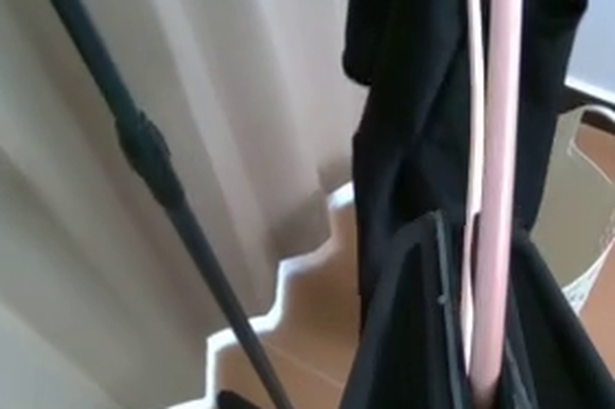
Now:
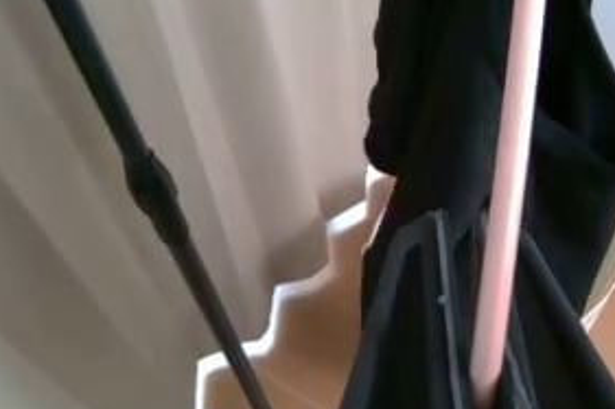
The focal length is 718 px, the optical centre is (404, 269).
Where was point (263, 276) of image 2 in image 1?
[268, 251]
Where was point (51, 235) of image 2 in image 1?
[53, 208]
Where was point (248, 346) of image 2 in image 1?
[255, 322]
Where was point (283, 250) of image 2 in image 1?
[285, 225]
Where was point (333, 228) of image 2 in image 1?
[334, 202]
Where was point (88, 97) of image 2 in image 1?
[83, 72]
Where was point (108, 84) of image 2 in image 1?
[95, 43]
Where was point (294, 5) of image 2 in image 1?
out of view
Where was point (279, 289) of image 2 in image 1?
[283, 264]
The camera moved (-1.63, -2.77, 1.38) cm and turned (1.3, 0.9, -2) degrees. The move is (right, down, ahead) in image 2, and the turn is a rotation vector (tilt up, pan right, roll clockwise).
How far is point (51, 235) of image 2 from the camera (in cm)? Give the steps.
In image 1: (53, 208)
Lens distortion: small
With the camera's turn undone = (53, 208) rotated by (-1.3, -0.9, 2) degrees = (42, 211)
Parallax in y = 211 - 235 = -24 px
Pixels from centre = 211 - 269 = -58 px
Depth = (focal length * move down - pixels from centre * move ahead) / parallax = (718 * (-2.77) - (-58) * 1.38) / (-24) = (-1988.86 - (-80.04)) / (-24) = -1908.82 / (-24) = 79.5 cm
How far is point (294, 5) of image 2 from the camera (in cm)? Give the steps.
In image 1: out of view, so can't triangulate
Depth: about 101.2 cm
